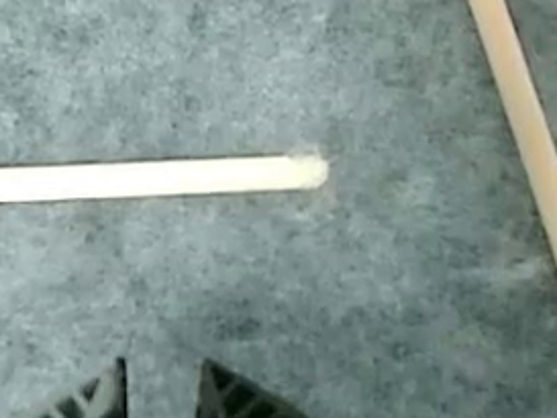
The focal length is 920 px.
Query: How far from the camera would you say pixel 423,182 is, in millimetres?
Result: 184
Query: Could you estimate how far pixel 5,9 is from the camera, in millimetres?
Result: 184
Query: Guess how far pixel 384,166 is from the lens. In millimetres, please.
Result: 184
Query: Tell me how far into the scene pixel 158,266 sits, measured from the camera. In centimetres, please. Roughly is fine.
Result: 18
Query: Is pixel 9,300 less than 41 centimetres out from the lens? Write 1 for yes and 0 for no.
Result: 1
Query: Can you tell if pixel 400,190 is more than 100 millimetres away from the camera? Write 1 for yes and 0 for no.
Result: 1
